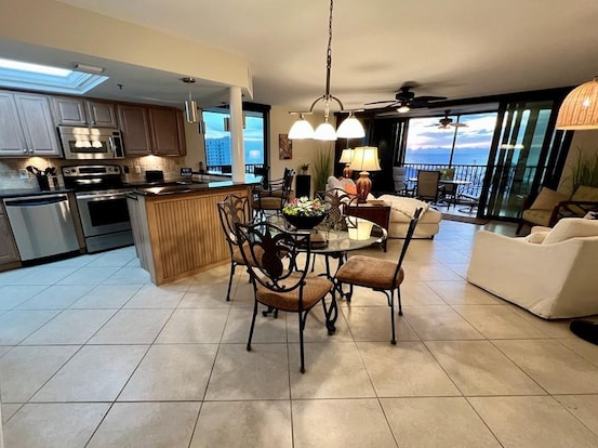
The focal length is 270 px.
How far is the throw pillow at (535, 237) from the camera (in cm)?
247.9
